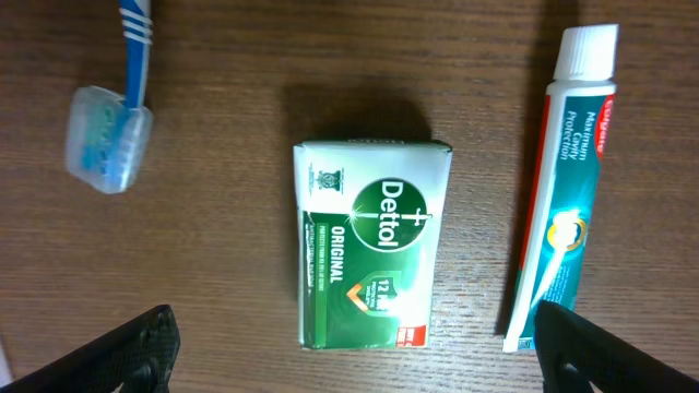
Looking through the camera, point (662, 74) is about 144 millimeters away.
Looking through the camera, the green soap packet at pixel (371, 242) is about 132 millimeters away.
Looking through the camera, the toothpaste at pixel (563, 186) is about 136 millimeters away.
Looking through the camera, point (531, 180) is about 155 millimeters away.
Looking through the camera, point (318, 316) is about 142 millimeters away.
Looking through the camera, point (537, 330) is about 93 millimeters away.
